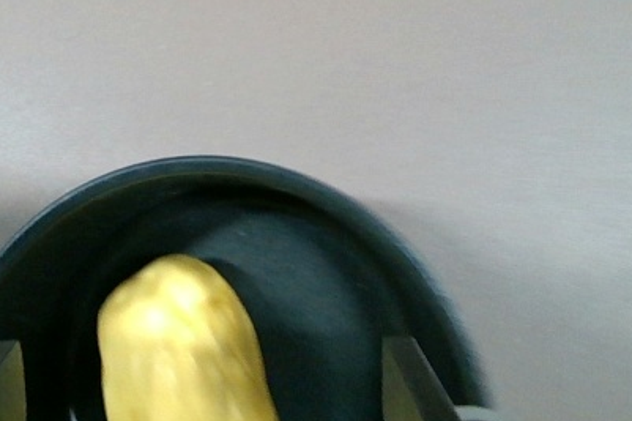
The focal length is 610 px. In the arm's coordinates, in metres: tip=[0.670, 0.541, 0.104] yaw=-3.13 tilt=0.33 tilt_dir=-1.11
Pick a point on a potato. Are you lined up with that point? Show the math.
Potato: at (188, 382)
Where the gripper would land: (237, 320)
Offset right in the picture: about -0.015 m
Offset up in the picture: about -0.019 m
Picture right, in the arm's axes = (cos(yaw), sin(yaw)) = (cos(-3.13), sin(-3.13)) = (-1.000, -0.012)
Picture up, in the arm's axes = (-sin(yaw), cos(yaw)) = (0.012, -1.000)
Move = offset right * picture right + offset up * picture up = -0.015 * (-1.000, -0.012) + (-0.019) * (0.012, -1.000) = (0.015, 0.019) m
Target = tip + move = (0.670, 0.541) + (0.015, 0.019) = (0.685, 0.560) m
Distance to move = sqrt(0.015^2 + 0.019^2) = 0.024 m
Lined up (within 0.02 m)? 0.024 >= 0.02, so no
